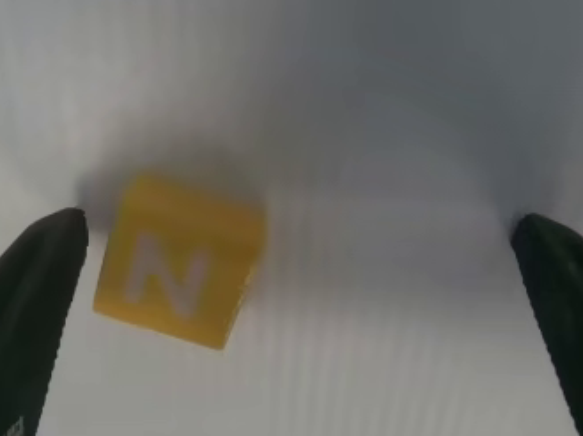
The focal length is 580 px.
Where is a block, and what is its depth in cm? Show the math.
Position in the image: (188, 234)
Endpoints: (157, 330), (203, 192)
Apparent span = √((203 - 157)² + (330 - 192)²) = 145 px
Real span ≈ 3.0 cm
Depth = focal length × real span / apparent span = 580 × 3.0 / 145 = 12.0 cm
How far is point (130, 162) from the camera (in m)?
0.12
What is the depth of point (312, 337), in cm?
14.0
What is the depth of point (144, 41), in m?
0.11
